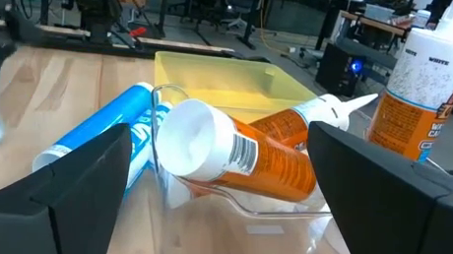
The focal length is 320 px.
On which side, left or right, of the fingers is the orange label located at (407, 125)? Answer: right
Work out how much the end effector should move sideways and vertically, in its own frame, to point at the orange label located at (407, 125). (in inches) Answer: 6.2 to the right, 2.6 down
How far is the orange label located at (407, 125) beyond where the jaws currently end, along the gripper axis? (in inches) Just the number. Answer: 5.1
